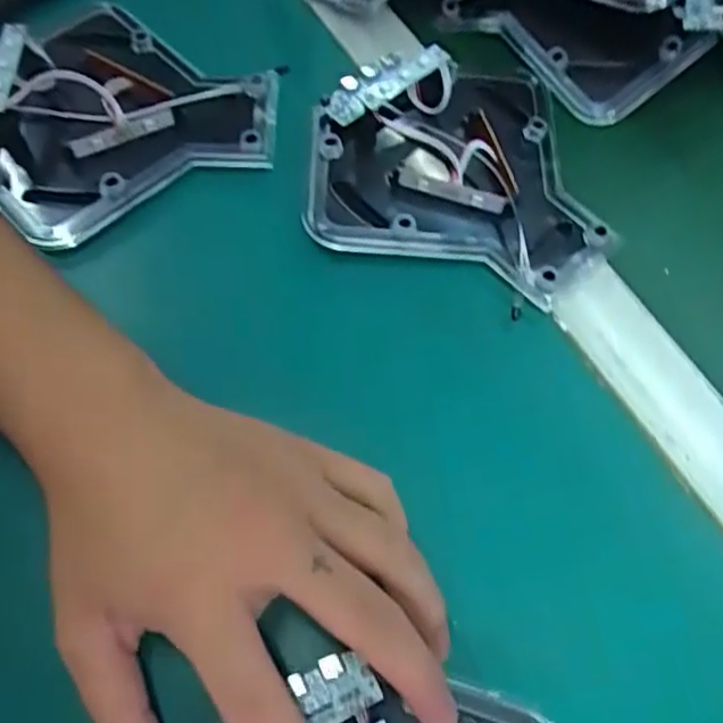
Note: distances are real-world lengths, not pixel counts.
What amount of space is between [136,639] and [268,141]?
23.3 cm

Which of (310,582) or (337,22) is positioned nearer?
(310,582)

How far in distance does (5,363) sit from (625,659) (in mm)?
265

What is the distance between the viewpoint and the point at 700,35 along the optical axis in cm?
37.9

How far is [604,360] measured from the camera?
319 millimetres

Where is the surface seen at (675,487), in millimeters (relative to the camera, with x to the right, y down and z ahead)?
(129, 52, 300)

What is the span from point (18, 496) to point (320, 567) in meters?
0.119

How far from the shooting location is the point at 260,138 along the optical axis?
356 millimetres

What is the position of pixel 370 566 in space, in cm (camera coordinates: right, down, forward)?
(0.3, 6.7, 23.9)

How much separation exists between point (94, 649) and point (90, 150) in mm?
233

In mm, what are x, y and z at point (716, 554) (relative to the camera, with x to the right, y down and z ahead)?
(142, 77, 291)

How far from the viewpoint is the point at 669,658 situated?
290 millimetres

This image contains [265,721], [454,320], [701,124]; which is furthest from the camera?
[701,124]

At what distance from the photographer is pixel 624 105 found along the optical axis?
38.8 cm

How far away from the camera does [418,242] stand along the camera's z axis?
0.331m

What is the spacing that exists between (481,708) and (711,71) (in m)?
0.332

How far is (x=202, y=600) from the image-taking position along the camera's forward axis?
8.82 inches

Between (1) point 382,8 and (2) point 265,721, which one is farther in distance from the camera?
(1) point 382,8

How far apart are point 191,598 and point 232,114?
23.7cm

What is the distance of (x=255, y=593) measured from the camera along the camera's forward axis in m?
0.225

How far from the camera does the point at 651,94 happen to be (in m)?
0.385

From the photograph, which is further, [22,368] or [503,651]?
[503,651]

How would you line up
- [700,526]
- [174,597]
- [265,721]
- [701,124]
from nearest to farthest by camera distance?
1. [265,721]
2. [174,597]
3. [700,526]
4. [701,124]
